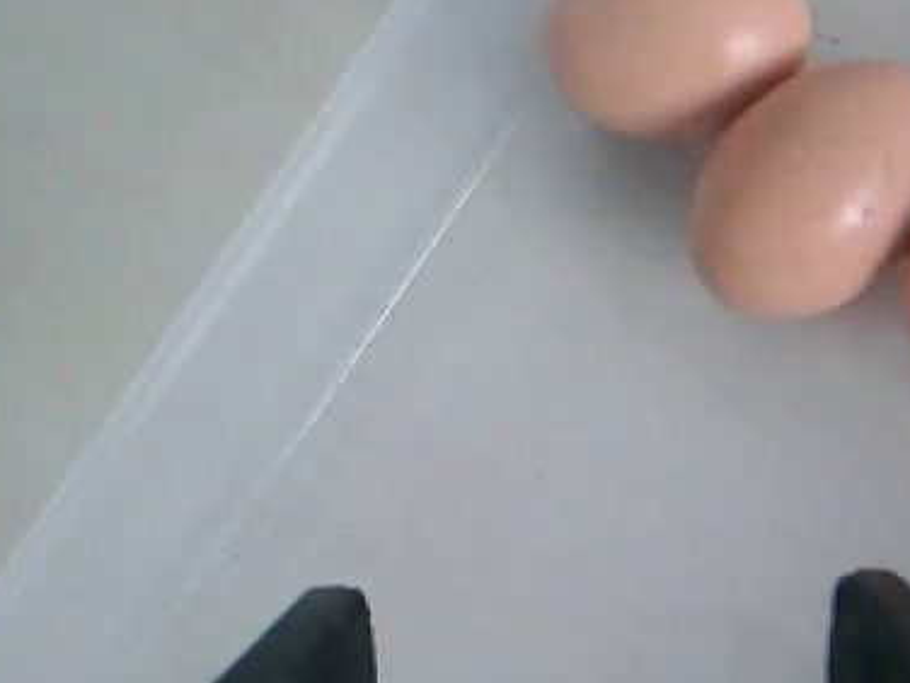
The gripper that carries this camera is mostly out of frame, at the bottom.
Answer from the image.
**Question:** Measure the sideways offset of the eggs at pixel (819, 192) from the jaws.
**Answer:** It comes to 1.7 inches right.

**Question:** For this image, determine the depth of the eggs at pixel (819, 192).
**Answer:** The depth is 8.6 inches.

